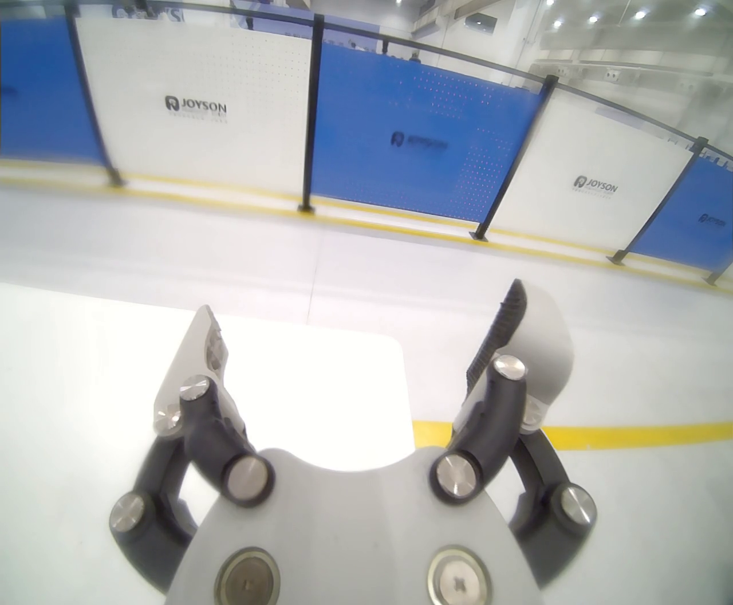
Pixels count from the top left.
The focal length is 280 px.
Measure how much further back the spot at pixel 440,186 is relative to the spot at pixel 625,524. Use a full sentence. The extra depth of the spot at pixel 440,186 over the spot at pixel 625,524 is 119 centimetres.
Measure how much further back the spot at pixel 455,252 is relative to the spot at pixel 361,405. Use a full sentence. The extra depth of the spot at pixel 455,252 over the spot at pixel 361,405 is 158 centimetres.
Measure how much further back the spot at pixel 459,189 is relative to the spot at pixel 420,391. Use a full sentence. The extra depth of the spot at pixel 459,189 over the spot at pixel 420,391 is 94 centimetres.
Give me the range from the camera to the spot at pixel 464,146. Use a full sentence. Measured from the camera, the spot at pixel 464,146 is 188 centimetres away.
I need the actual distance from the spot at pixel 455,252 to the spot at pixel 420,391, not the on-screen one. Use a full sentence. The real-world distance between the spot at pixel 455,252 and the spot at pixel 420,391 is approximately 117 centimetres.
